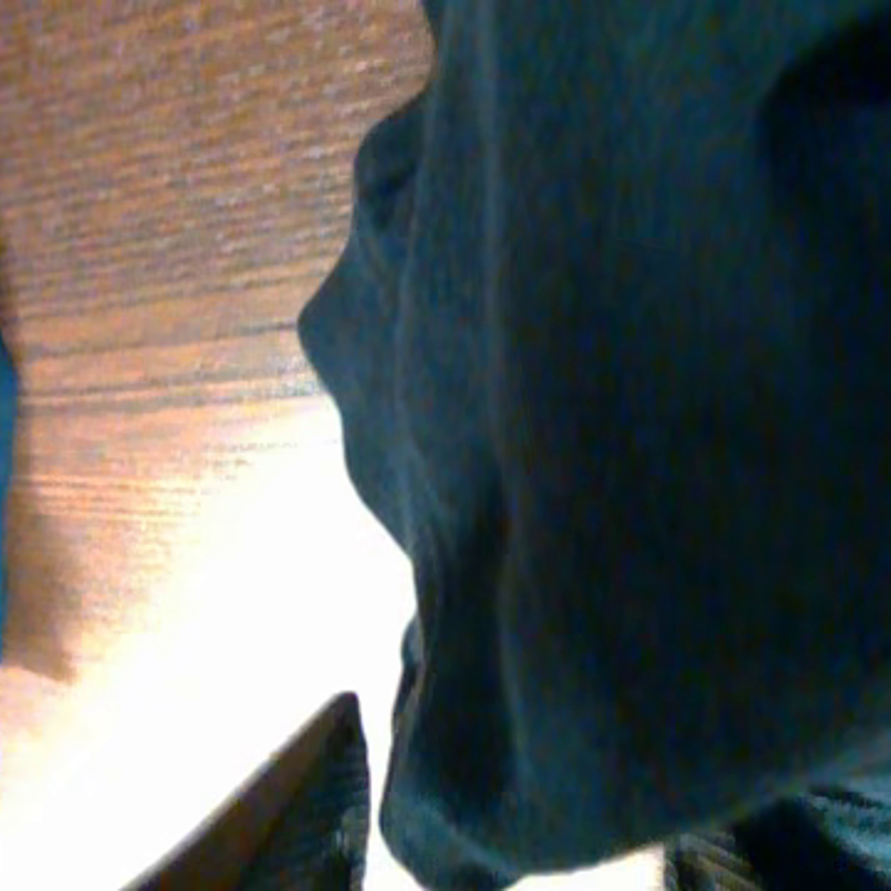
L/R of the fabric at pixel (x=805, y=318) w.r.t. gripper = right
